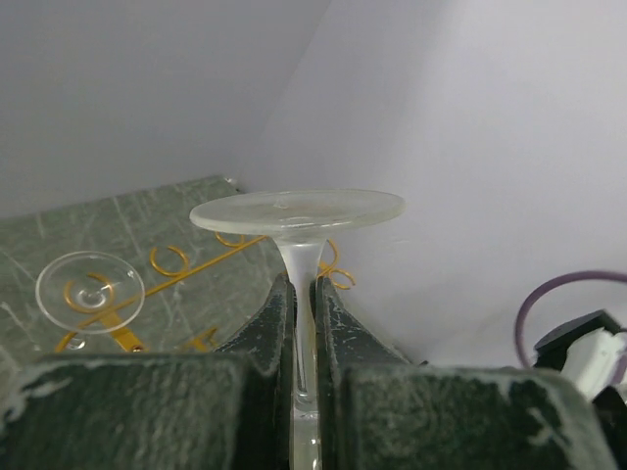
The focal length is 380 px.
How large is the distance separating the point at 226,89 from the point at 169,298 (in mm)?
452

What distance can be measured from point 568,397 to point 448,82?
32.84 inches

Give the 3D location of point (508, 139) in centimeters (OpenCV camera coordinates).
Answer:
(37.9, -18.9, 73.5)

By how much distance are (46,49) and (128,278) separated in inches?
16.49

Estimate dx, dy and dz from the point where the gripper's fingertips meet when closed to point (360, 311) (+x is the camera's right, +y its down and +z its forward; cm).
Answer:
(12.0, 17.1, 83.1)

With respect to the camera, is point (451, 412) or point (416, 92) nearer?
point (451, 412)

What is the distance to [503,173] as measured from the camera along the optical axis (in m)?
0.757

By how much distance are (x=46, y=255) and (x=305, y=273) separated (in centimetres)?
69.1

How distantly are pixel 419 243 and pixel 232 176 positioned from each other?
56.0 cm

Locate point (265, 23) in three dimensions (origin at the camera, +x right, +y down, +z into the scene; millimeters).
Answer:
(-94, -423, 753)

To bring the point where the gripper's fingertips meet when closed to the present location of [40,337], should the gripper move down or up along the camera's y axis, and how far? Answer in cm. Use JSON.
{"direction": "down", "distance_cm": 12.6}

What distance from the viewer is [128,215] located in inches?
31.45

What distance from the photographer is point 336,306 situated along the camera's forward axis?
0.412 feet

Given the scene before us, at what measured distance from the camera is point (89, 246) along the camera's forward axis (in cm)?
69.9

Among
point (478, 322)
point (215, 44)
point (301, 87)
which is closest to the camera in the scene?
point (215, 44)

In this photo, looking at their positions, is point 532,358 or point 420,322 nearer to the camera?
point 532,358

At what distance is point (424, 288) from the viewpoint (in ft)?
2.981

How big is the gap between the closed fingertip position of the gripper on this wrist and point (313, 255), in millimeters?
35

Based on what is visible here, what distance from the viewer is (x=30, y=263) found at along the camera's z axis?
0.619 metres

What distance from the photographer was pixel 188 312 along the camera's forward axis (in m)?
0.708

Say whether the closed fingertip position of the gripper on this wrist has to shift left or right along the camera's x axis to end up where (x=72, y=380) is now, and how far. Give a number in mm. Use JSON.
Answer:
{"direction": "left", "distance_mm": 22}

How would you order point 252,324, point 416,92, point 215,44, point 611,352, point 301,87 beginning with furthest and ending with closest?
point 301,87 > point 416,92 > point 215,44 > point 611,352 > point 252,324

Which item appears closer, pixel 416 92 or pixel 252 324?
pixel 252 324

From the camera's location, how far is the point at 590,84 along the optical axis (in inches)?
25.72

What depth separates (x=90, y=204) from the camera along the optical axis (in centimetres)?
76.8

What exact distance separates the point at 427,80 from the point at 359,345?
80.0cm

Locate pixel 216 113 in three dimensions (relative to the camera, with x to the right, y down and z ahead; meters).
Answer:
(-0.215, -0.277, 0.852)
